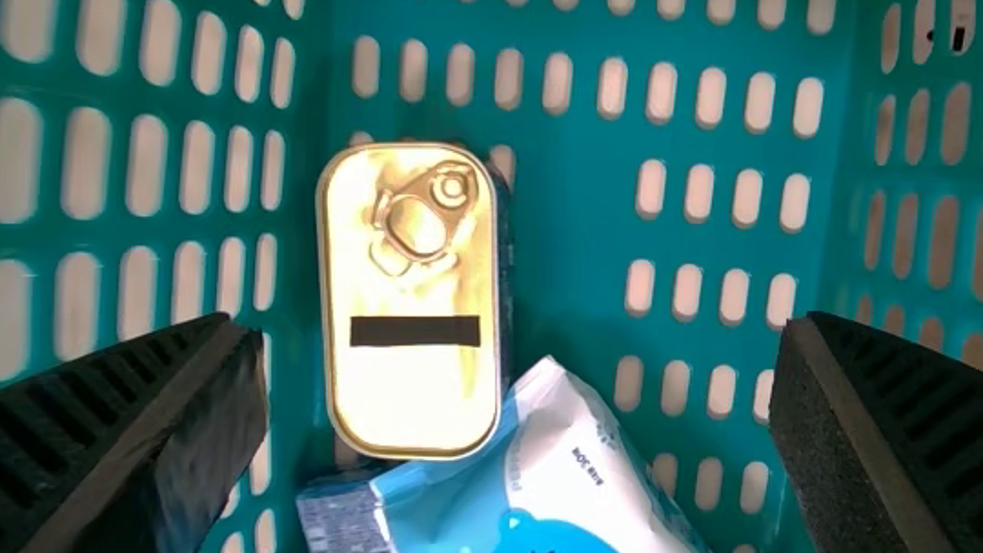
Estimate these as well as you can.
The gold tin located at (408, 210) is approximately 58 mm in width.
